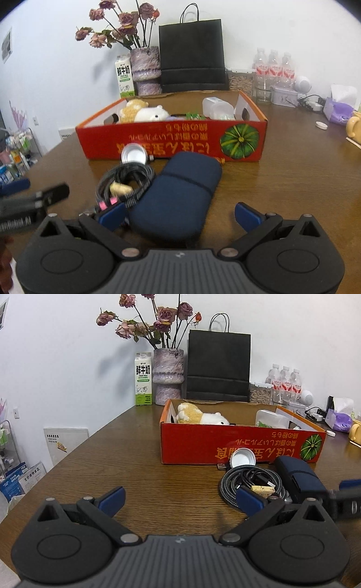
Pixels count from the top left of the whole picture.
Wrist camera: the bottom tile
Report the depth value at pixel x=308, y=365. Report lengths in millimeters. About 664 millimeters from the camera.
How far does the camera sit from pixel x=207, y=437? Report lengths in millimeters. Estimated at 265 millimeters.
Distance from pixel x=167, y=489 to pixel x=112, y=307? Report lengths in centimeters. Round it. It comes to 93 centimeters.
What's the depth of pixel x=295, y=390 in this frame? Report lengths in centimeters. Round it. Roughly 69 centimeters from the viewpoint.
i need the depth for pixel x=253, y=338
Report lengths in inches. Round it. Around 26 inches.
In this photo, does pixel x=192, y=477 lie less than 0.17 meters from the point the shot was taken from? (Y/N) N
